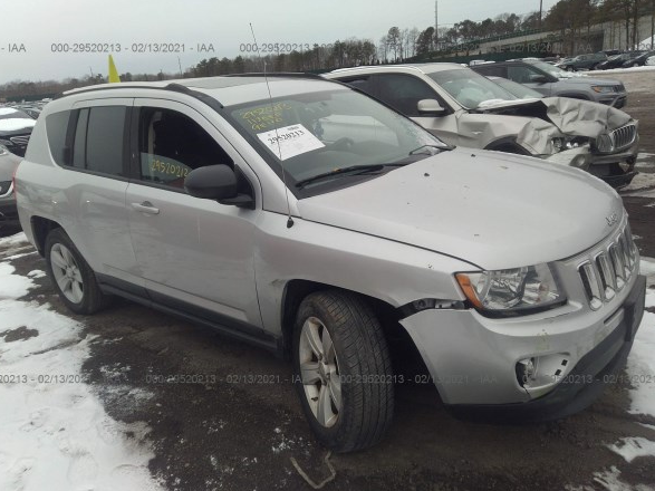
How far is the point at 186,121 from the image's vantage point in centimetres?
336

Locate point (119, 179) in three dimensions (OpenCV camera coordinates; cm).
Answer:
(-142, -46, 379)

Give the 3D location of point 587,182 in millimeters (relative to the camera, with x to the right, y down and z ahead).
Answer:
(1457, -353, 3102)

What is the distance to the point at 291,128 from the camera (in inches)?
128

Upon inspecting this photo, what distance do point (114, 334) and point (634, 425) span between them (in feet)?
11.9

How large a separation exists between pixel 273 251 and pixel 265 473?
1.08 m

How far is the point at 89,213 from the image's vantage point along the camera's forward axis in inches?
160

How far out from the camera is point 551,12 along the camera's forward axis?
231 ft

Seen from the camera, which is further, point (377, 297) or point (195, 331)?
point (195, 331)

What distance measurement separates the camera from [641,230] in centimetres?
558

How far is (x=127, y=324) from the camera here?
457 cm

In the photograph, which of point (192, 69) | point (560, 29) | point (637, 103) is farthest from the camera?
point (560, 29)

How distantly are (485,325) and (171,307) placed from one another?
224cm

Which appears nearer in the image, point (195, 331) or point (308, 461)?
point (308, 461)

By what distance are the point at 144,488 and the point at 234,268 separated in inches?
46.1

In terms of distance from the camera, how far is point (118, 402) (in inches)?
134

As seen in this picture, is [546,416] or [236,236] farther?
[236,236]

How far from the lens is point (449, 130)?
6.48 metres

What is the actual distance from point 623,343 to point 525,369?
66 cm

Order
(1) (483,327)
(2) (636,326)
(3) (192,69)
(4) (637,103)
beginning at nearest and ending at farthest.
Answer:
1. (1) (483,327)
2. (2) (636,326)
3. (3) (192,69)
4. (4) (637,103)

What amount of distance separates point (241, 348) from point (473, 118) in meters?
3.95

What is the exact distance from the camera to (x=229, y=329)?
330 centimetres

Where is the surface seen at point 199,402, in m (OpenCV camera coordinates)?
(-0.78, 0.95, 3.34)
